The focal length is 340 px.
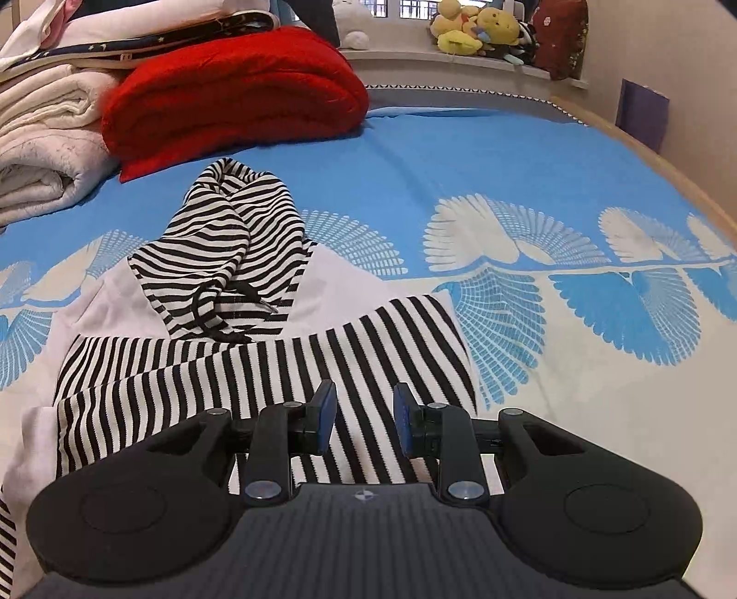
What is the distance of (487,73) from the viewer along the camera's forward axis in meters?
0.975

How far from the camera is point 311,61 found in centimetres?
52.4

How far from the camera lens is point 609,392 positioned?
25.6cm

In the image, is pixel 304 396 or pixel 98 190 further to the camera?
pixel 98 190

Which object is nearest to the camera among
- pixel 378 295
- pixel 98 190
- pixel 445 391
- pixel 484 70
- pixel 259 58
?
pixel 445 391

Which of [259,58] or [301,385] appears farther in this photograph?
[259,58]

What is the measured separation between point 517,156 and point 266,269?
0.549 meters

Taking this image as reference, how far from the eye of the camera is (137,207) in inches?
19.79

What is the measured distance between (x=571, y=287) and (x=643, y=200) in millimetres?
428

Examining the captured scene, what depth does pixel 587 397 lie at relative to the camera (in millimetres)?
254

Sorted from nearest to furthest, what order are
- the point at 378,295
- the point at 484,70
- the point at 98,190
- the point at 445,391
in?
the point at 445,391, the point at 378,295, the point at 98,190, the point at 484,70

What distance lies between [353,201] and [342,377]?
0.962 ft

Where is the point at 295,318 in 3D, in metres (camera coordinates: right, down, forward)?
(-0.067, 0.006, 0.322)

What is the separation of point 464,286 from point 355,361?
14.9 centimetres

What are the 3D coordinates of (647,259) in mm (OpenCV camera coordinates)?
(426, -80, 391)

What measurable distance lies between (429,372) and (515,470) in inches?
7.78

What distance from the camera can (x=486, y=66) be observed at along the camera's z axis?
95.5 centimetres

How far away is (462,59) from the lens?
3.075 feet

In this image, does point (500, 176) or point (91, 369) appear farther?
point (500, 176)

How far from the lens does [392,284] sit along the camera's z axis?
0.355 m

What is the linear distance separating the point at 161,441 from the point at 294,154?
0.644 m

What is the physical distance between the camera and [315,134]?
2.130 ft

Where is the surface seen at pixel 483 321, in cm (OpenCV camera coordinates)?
(11.3, 0.9, 31.9)
